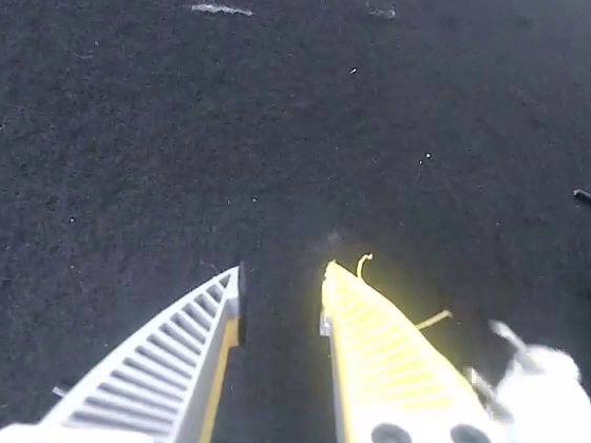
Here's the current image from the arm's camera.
Determine whether the spot at 418,322 is positioned at a distance of less than 300 mm from the camera. True or false?
=> True.
The table at 124,123 — depth? No need to be exact. Reply in plain English.
=> The z-distance from the camera to the table at 124,123 is 211 mm.
Tell me if the spot at 287,58 is beyond 100 mm from the camera. True or false?
=> True.
Estimate depth: the spot at 449,289. No need to be exact. Reply in plain English.
=> Looking through the camera, the spot at 449,289 is about 204 mm away.
For the log: distance between the table at 124,123 and the spot at 287,58? No need to be exact. Reply in plain English.
=> Between the table at 124,123 and the spot at 287,58, the distance is 93 mm.
Is the camera closer to the spot at 300,116 than to the spot at 197,216? True or false?
=> False.
What's the depth to the spot at 197,151? No need to be exact. Reply in plain English.
=> The estimated depth of the spot at 197,151 from the camera is 212 mm.
What distance is the spot at 490,195 from the camera at? No need to be exact. Reply in plain English.
=> The spot at 490,195 lies at roughly 234 mm from the camera.
